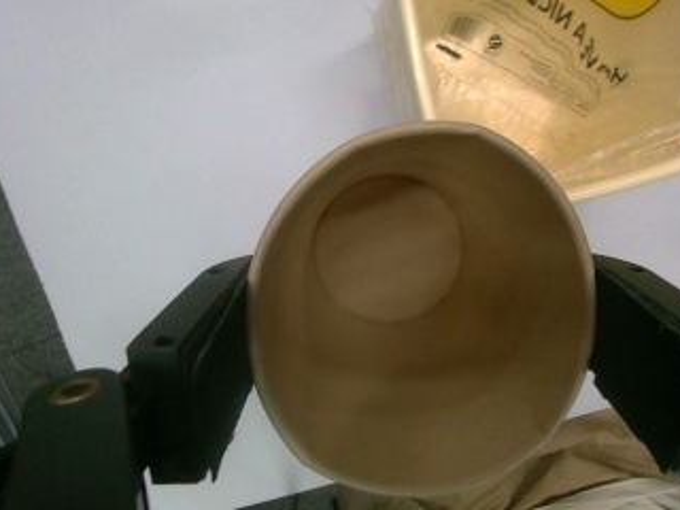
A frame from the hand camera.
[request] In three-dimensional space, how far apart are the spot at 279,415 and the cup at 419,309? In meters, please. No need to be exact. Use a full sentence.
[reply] As the crow flies, the spot at 279,415 to the cup at 419,309 is 0.09 m.
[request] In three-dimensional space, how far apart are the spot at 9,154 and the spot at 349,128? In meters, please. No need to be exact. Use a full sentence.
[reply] As the crow flies, the spot at 9,154 to the spot at 349,128 is 0.26 m.
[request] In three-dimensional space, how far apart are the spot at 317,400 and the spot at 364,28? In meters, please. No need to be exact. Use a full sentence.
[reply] As the crow flies, the spot at 317,400 to the spot at 364,28 is 0.33 m.
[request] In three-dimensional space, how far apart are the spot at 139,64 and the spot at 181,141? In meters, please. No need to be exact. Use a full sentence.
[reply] As the crow flies, the spot at 139,64 to the spot at 181,141 is 0.06 m.
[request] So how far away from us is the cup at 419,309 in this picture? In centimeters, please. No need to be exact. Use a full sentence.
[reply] The cup at 419,309 appears at a camera distance of 16 cm.
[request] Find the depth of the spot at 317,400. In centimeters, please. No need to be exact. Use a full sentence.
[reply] Seen from the camera, the spot at 317,400 lies at a depth of 9 cm.
